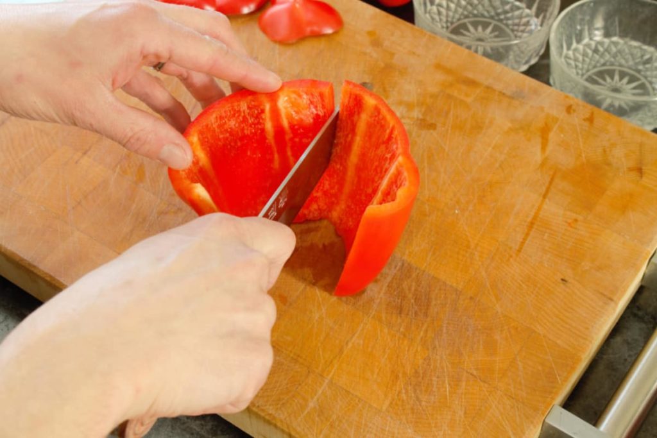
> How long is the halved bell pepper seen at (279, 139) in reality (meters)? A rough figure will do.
0.13 m
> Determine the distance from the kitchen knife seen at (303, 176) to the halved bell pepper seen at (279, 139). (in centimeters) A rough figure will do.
3 cm
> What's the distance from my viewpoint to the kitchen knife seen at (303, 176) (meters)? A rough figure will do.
0.64 m
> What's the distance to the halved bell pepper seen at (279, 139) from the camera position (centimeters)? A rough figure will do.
66 cm
